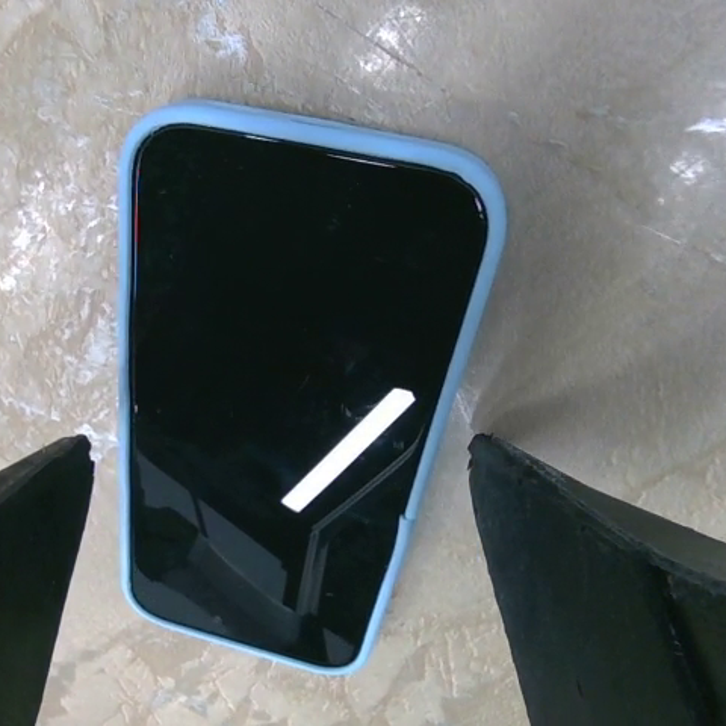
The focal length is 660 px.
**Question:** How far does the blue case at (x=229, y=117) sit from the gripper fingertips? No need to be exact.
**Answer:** 8 centimeters

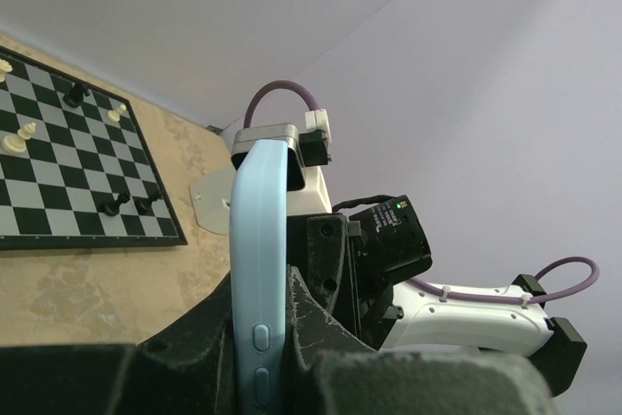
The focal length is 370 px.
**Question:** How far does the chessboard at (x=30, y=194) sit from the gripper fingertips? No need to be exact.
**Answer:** 40 centimeters

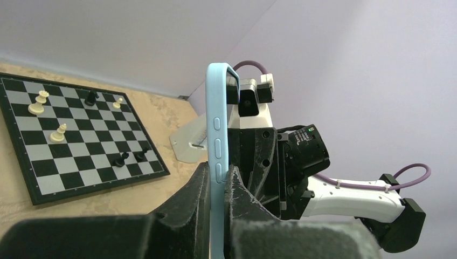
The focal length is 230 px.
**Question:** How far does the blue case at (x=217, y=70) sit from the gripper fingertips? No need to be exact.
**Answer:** 6 centimeters

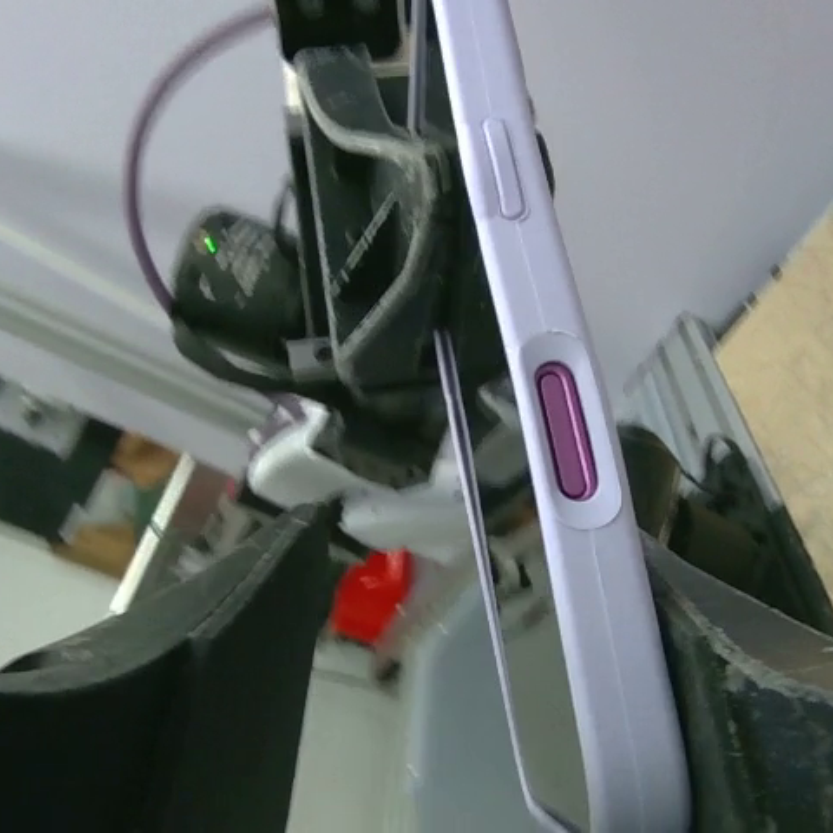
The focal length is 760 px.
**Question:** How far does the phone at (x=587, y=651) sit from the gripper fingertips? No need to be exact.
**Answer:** 6 centimeters

